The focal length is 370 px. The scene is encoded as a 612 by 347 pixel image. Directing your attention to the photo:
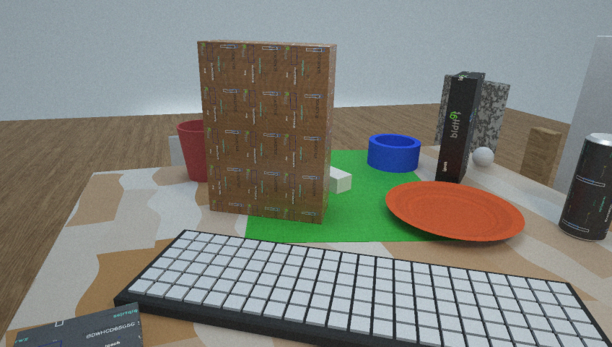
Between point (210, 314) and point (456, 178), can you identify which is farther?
point (456, 178)

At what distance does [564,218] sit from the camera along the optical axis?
1.640 feet

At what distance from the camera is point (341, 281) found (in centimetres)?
37.0

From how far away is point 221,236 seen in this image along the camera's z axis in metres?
0.443

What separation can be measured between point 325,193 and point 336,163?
0.229 metres

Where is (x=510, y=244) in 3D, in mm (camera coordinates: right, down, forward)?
(260, 90, 475)

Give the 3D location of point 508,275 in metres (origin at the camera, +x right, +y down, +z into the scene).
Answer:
(0.212, 0.107, 0.391)

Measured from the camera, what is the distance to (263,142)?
1.579 feet

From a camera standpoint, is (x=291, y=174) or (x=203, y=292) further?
(x=291, y=174)

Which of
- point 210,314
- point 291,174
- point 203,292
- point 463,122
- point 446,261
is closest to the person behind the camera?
point 210,314

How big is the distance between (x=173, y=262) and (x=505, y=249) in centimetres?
39.4

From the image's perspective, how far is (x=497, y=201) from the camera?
55.8 centimetres

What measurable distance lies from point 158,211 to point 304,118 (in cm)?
25.2

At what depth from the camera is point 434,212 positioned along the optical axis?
54.0 cm

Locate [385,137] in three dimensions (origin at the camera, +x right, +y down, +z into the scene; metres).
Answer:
(0.162, -0.073, 0.760)

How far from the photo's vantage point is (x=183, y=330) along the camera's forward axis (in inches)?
12.92

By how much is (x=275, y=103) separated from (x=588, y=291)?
0.401 meters

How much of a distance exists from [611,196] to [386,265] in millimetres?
303

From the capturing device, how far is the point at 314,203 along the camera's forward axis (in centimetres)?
49.8

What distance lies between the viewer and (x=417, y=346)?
0.301 m

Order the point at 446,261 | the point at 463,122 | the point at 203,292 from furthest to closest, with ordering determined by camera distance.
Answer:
the point at 463,122 → the point at 446,261 → the point at 203,292

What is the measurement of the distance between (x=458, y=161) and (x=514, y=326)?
0.339m

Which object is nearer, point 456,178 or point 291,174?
point 291,174
